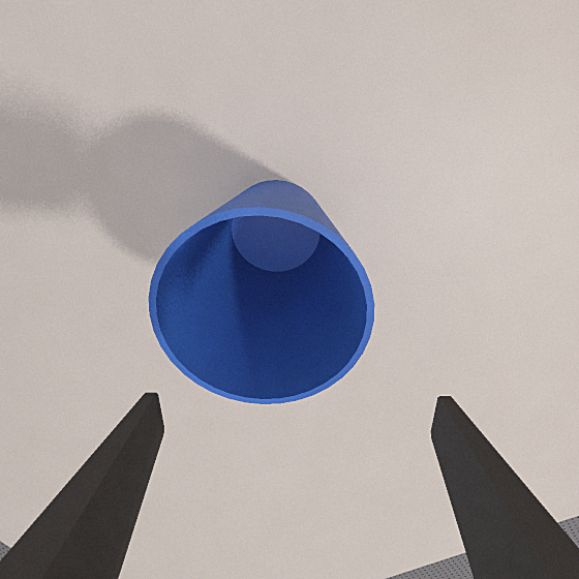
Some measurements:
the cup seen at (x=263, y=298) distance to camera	245 millimeters.
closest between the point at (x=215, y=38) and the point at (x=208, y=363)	The point at (x=208, y=363).
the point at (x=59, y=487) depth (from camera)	381 millimeters.
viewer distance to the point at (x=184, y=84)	227 millimeters.
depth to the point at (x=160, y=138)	240 millimeters.
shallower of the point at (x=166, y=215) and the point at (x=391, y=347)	The point at (x=166, y=215).
